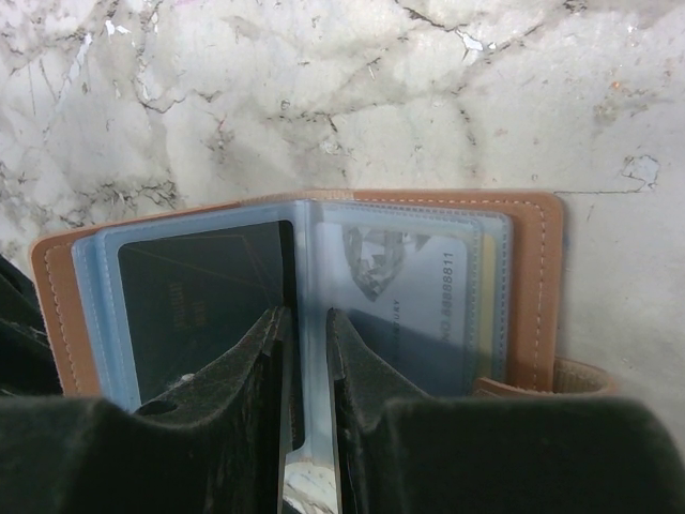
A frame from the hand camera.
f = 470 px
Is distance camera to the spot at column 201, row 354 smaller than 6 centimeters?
no

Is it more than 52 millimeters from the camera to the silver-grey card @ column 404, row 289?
yes

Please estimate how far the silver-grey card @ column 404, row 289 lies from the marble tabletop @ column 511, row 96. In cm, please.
~6 centimeters

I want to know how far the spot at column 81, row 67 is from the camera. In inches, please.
~9 inches

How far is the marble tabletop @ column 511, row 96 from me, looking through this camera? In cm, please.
~11 centimeters

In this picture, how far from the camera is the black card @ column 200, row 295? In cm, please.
~13 centimeters

